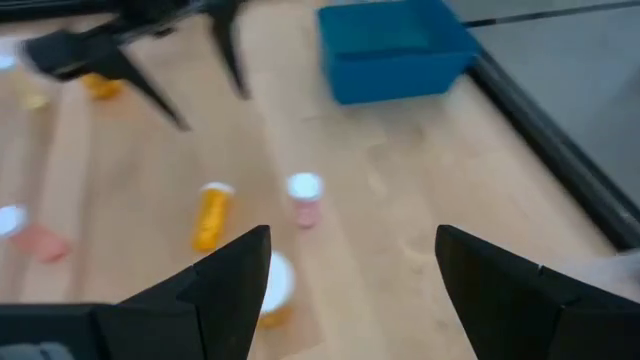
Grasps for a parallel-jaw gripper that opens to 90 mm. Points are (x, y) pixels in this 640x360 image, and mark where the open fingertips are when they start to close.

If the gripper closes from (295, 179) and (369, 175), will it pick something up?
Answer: No

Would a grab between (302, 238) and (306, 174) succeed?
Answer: Yes

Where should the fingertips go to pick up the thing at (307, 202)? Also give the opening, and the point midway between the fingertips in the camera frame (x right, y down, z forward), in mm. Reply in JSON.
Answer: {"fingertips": [[279, 204], [331, 204]], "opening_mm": 47, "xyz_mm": [-14, 20, 295]}

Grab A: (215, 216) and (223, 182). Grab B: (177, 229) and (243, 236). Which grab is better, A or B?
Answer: B

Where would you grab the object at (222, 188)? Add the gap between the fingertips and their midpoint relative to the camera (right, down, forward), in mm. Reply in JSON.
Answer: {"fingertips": [[190, 218], [235, 223]], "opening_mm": 44, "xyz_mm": [-104, 37, 310]}

